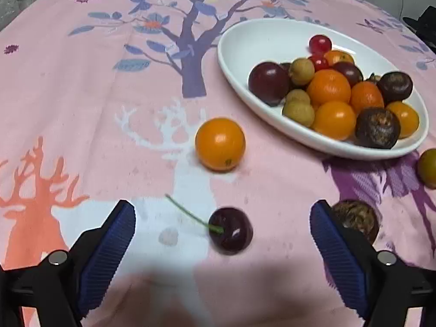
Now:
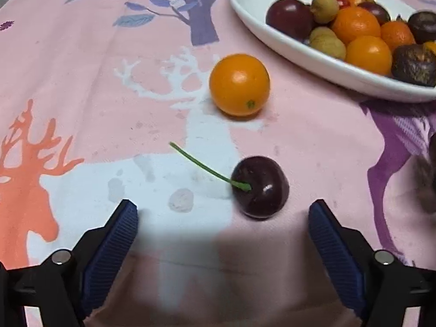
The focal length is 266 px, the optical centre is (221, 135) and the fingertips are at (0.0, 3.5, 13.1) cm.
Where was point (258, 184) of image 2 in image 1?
[229, 228]
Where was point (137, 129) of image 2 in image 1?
[134, 175]
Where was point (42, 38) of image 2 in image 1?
[47, 71]
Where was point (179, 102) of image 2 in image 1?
[169, 153]
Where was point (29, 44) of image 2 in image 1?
[35, 75]
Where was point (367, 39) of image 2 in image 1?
[335, 104]
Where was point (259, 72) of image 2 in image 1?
[236, 135]
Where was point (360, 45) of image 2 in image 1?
[328, 110]
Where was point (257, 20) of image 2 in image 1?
[239, 83]
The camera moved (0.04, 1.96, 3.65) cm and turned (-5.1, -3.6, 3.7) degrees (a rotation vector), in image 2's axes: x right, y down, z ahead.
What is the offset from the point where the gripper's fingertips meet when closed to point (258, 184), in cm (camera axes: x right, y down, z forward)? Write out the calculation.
Match in image 1: (229, 228)
Lens distortion: too large to triangulate
Depth by eye ≈ 11.6 cm
Right of the camera = (x - centre x) * depth / focal length = (258 - 221) * 11.6 / 266 = 1.6 cm
Down from the camera = (y - centre y) * depth / focal length = (184 - 135) * 11.6 / 266 = 2.1 cm
Offset = (right, down, depth) - fingertips = (1.6, 2.1, 11.6) - (0.0, 3.5, 13.1) = (1.6, -1.4, -1.5) cm
Between the fingers? maybe
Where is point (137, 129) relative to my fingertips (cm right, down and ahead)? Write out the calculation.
Match in image 1: (134, 175)
Lens distortion: too large to triangulate
Depth by eye ≈ 15.7 cm
Right of the camera = (x - centre x) * depth / focal length = (137 - 221) * 15.7 / 266 = -5.0 cm
Down from the camera = (y - centre y) * depth / focal length = (129 - 135) * 15.7 / 266 = -0.4 cm
Offset = (right, down, depth) - fingertips = (-5.0, -0.4, 15.7) - (0.0, 3.5, 13.1) = (-5.0, -3.9, 2.6) cm
Between the fingers? no
